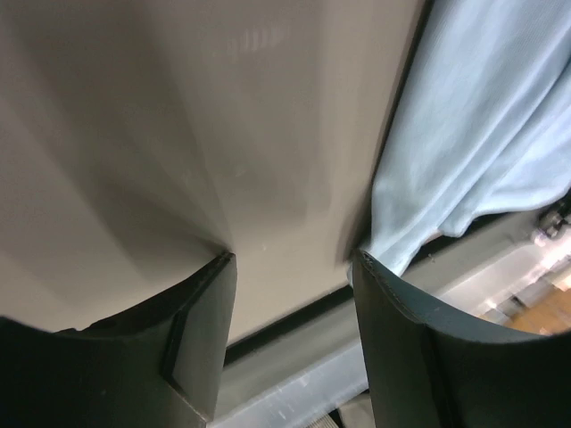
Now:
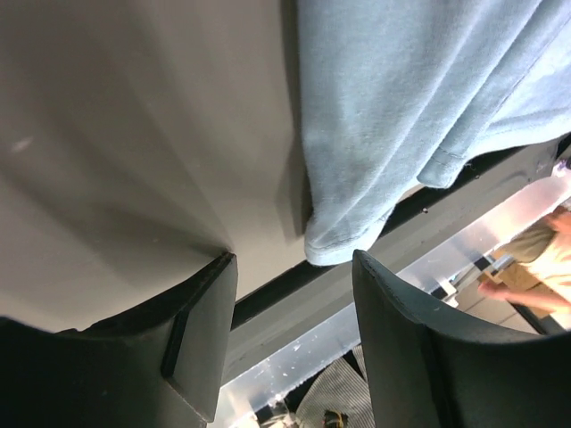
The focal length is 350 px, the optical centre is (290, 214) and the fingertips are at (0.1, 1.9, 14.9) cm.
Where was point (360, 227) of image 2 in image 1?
[397, 259]
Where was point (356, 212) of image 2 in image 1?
[397, 245]
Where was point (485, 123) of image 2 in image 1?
[490, 190]
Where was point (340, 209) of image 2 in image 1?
[390, 241]
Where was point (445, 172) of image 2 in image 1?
[459, 224]
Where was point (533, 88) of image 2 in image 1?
[523, 169]
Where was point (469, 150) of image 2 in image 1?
[477, 209]
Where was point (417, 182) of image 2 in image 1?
[437, 230]
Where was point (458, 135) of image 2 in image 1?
[471, 196]
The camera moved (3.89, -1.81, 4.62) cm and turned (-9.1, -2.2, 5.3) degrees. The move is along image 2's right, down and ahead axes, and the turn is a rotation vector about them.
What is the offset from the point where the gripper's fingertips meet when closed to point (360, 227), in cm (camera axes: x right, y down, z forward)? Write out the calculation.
In image 1: (397, 259)
Lens distortion: small
Corrected for the turn = (397, 259) rotated by (9.1, 2.2, -5.3) degrees = (412, 193)
Disparity in x = 412 - 360 = 52 px
Pixels from centre = 412 - 290 = 122 px
Depth = (focal length * move right - pixels from centre * move ahead) / disparity = (350 * 3.89 - 122 * 4.62) / 52 = (1361.5 - 563.64) / 52 = 797.86 / 52 = 15.3 cm
Right of the camera = (x - centre x) * depth / focal length = (360 - 290) * 15.3 / 350 = 3.1 cm
Down from the camera = (y - centre y) * depth / focal length = (227 - 214) * 15.3 / 350 = 0.6 cm
From the fingertips = (right, down, depth) - fingertips = (3.1, 0.6, 15.3) - (0.1, 1.9, 14.9) = (3.0, -1.3, 0.4) cm
Is that point where the fingertips would close? maybe
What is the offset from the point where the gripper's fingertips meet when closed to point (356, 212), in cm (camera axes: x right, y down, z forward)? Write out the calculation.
In image 1: (397, 245)
Lens distortion: small
Corrected for the turn = (397, 245) rotated by (9.1, 2.2, -5.3) degrees = (412, 179)
Disparity in x = 412 - 356 = 56 px
Pixels from centre = 412 - 290 = 122 px
Depth = (focal length * move right - pixels from centre * move ahead) / disparity = (350 * 3.89 - 122 * 4.62) / 56 = (1361.5 - 563.64) / 56 = 797.86 / 56 = 14.2 cm
Right of the camera = (x - centre x) * depth / focal length = (356 - 290) * 14.2 / 350 = 2.7 cm
Down from the camera = (y - centre y) * depth / focal length = (212 - 214) * 14.2 / 350 = -0.1 cm
From the fingertips = (right, down, depth) - fingertips = (2.7, -0.1, 14.2) - (0.1, 1.9, 14.9) = (2.6, -2.0, -0.7) cm
Is that point where the fingertips would close? maybe
